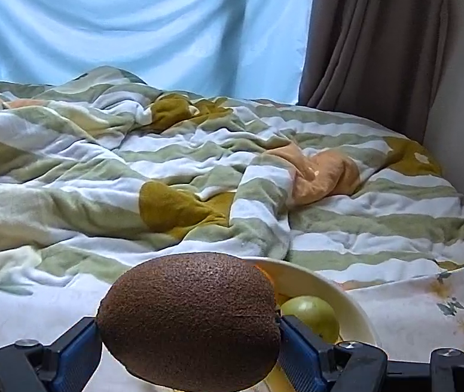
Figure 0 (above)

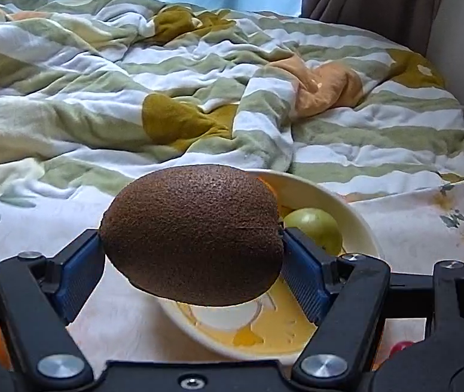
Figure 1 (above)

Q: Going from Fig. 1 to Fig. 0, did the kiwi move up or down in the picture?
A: down
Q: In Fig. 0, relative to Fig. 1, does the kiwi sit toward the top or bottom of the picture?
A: bottom
